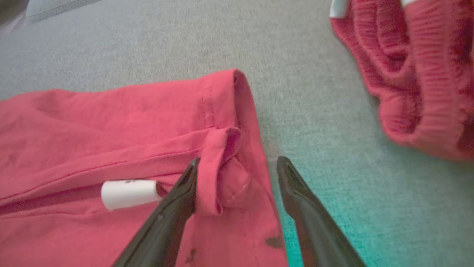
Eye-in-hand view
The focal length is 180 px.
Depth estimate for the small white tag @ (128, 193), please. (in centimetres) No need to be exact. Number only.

9

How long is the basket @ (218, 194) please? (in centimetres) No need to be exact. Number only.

basket not found

